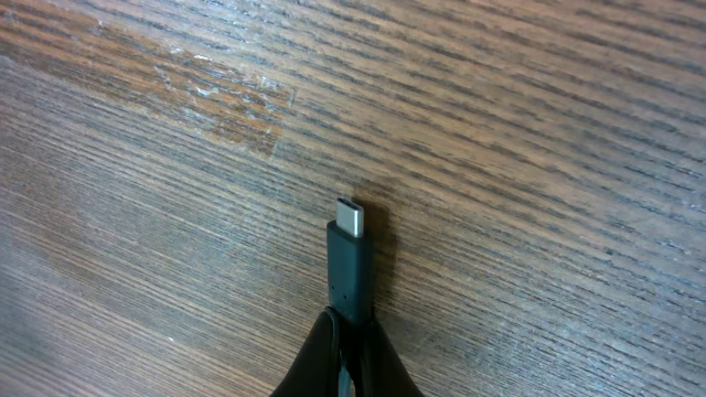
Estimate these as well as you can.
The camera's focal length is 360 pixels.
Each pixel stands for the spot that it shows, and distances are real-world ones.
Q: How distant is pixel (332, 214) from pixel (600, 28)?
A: 0.063m
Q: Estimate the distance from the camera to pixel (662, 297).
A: 0.074m
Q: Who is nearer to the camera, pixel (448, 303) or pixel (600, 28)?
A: pixel (600, 28)
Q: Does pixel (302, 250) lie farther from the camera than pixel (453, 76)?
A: yes
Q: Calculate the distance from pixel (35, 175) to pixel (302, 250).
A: 0.085m
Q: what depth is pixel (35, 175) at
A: 0.106m
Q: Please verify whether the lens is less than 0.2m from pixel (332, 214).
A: yes
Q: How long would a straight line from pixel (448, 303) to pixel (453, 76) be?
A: 0.053m
